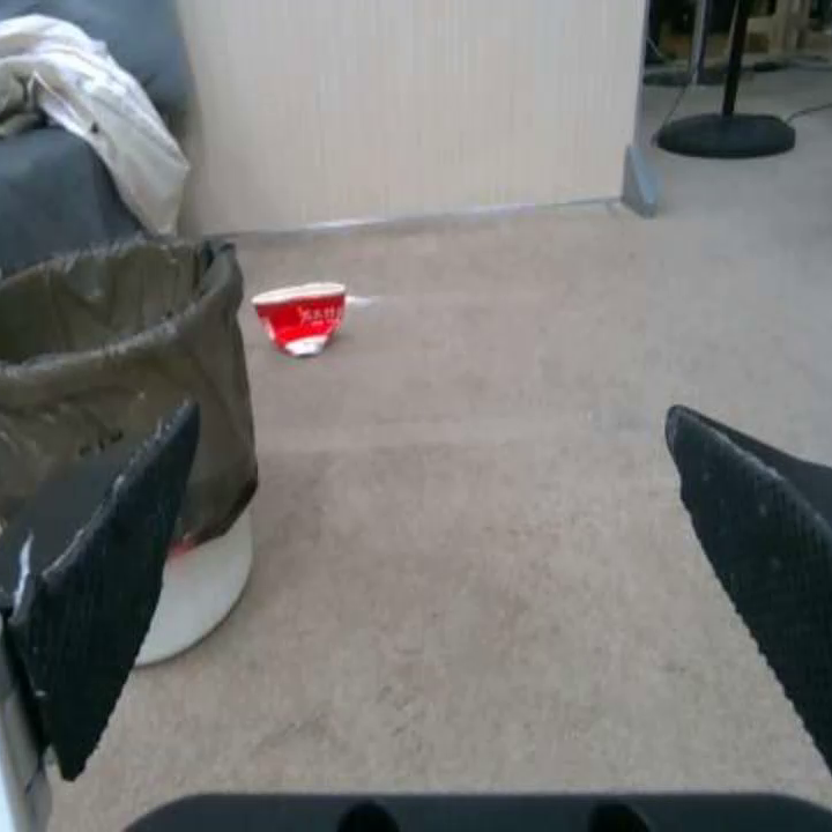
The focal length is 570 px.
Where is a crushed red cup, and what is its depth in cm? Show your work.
Location: (301, 316)
Edges: (264, 327), (343, 313)
Size in pixels = √((343 − 264)² + (327 − 313)²) = 80 px
Real size ≈ 13.3 cm
Distance = focal length × real size / size in pixels = 570 × 13.3 / 80 = 94.8 cm
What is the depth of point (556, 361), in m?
0.87
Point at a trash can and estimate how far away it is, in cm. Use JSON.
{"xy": [62, 359], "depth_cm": 37.7}
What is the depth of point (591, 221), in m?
1.34
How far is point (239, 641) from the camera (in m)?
0.53
